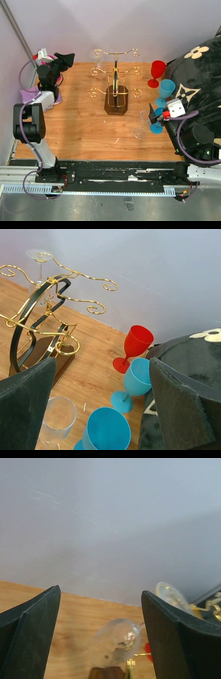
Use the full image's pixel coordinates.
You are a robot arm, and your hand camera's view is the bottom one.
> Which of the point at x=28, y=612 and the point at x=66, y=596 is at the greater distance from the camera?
the point at x=66, y=596
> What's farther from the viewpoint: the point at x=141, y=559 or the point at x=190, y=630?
the point at x=141, y=559
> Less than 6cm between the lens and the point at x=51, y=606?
nope
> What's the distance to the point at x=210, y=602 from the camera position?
79.2cm
